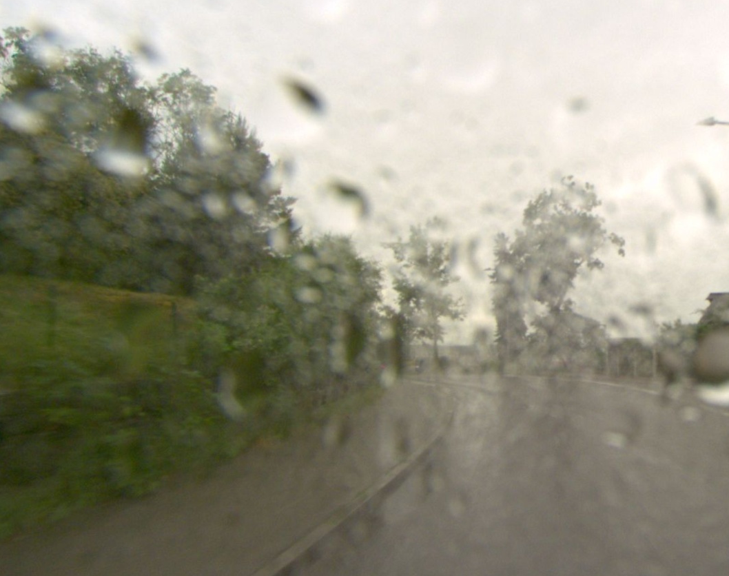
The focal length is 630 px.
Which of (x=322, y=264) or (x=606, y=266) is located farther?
(x=606, y=266)

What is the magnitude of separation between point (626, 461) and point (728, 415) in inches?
231

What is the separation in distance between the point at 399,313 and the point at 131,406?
5798cm

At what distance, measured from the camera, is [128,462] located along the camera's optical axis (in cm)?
772

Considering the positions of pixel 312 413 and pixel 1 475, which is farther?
pixel 312 413

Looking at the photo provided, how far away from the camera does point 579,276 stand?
38.7 meters

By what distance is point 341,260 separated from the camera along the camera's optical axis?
18.8m

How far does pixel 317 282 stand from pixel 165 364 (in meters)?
5.71

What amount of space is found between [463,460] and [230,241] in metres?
18.6

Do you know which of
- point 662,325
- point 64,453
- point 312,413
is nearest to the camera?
point 64,453

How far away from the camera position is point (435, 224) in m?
62.8

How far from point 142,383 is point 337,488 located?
8.28ft

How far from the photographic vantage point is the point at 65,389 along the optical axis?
7.26m

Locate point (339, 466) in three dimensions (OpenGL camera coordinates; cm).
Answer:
(-28, -255, -928)

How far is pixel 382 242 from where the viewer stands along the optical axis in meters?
62.8

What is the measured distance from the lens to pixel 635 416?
43.7 ft

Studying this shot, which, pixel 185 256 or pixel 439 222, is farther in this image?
pixel 439 222

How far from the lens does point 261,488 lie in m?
8.06

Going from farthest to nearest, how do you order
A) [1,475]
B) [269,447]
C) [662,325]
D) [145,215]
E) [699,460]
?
[662,325] → [145,215] → [269,447] → [699,460] → [1,475]

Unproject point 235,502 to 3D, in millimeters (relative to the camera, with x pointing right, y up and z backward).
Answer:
(-1285, -2349, -7384)

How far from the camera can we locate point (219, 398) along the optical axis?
33.3ft

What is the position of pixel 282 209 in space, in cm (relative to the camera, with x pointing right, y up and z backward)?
(-321, 352, -3228)

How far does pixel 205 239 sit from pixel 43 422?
19.8 meters
